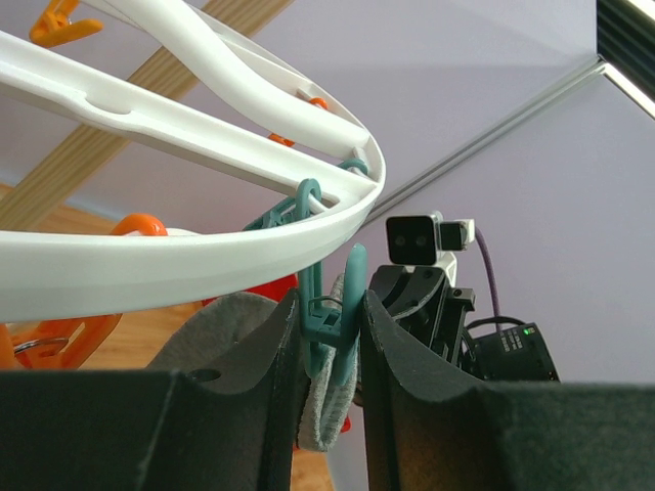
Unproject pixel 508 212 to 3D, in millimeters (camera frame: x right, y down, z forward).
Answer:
(392, -82, 899)

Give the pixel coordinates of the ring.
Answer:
(205,257)

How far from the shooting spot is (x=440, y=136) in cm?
92.3

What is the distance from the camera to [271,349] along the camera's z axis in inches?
3.64

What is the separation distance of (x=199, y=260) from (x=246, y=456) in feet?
0.169

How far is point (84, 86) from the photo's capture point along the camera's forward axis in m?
0.117

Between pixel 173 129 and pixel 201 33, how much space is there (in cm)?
6.5

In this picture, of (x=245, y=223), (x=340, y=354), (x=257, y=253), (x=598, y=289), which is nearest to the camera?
(x=257, y=253)

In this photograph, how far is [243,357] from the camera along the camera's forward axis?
8.8 centimetres

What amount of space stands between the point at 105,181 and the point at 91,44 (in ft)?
0.825

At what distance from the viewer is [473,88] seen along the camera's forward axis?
0.827 m

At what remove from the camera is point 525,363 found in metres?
0.299

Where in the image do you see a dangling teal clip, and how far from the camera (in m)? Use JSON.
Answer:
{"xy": [347, 300], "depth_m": 0.136}

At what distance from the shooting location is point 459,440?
4.4 cm

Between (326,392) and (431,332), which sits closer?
(326,392)

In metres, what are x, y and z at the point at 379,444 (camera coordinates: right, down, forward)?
(0.010, 0.042, 0.086)

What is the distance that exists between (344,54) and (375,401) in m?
0.674

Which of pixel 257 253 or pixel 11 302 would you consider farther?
pixel 257 253

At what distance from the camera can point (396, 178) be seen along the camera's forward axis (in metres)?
1.001
